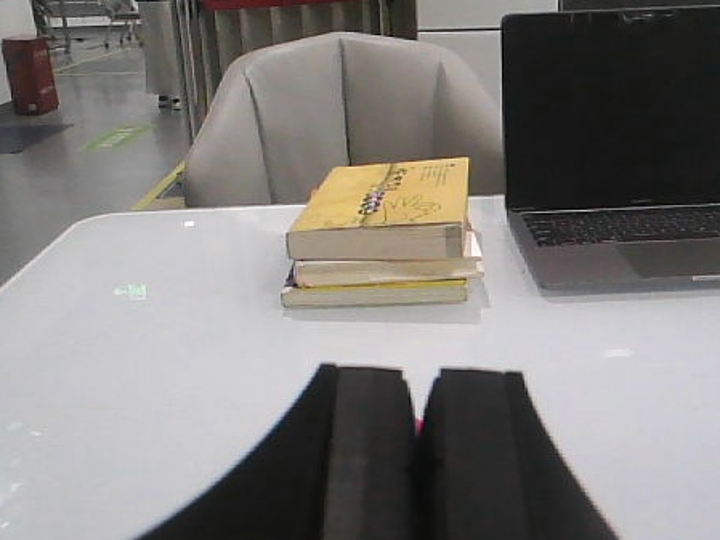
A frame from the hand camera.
When you look at this photo, can you tell me which of the two, pixel (496, 125) or pixel (497, 398), is positioned farther away from the camera that took it? Reply in plain English.
=> Pixel (496, 125) lies farther out.
Pixel (244, 430) to pixel (497, 398), how far? Reply in plain English.
=> ~0.401 meters
Is pixel (539, 111) nearer than 0.32 meters to the camera or not?
=> no
So how far is pixel (478, 428) from pixel (539, 111)? Reply in plain English.
=> 0.748 meters or so.
If you measured from the camera, how much farther would pixel (244, 430) be than pixel (478, 428)? Reply in plain English.
=> 0.392 meters, approximately.
How far away does pixel (326, 471) sit from the point where this was shot? Reply in plain English.
=> Close to 0.091 meters.
From this vantage point, how far off is pixel (502, 515)? Reply in plain English.
=> I'd estimate 0.081 meters.
